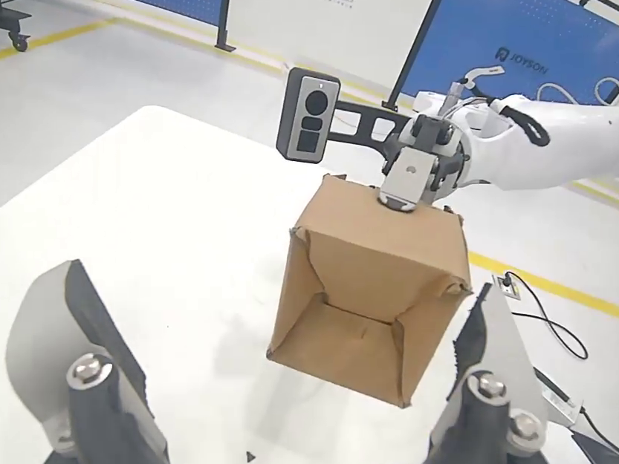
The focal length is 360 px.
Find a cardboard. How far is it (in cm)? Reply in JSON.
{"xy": [374, 286], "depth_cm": 16.5}
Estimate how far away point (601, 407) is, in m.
1.26
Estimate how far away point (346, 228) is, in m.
0.16
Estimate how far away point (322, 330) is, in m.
0.19
